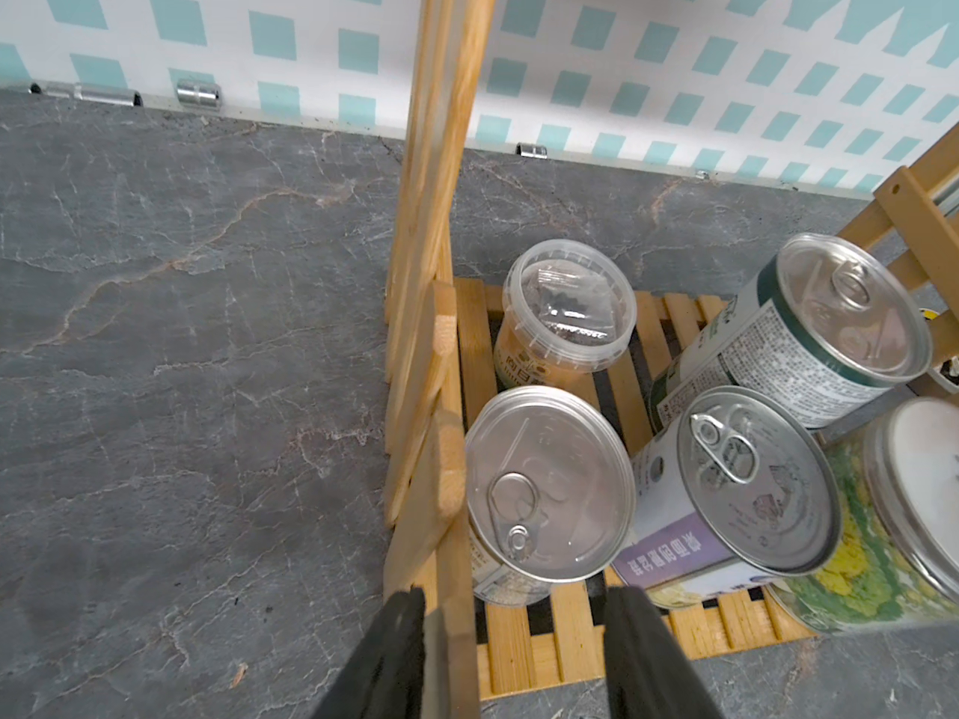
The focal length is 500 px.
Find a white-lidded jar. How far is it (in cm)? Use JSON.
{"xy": [568, 295], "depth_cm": 25.6}
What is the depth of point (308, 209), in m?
0.341
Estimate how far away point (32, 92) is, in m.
0.332
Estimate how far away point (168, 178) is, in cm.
32.3
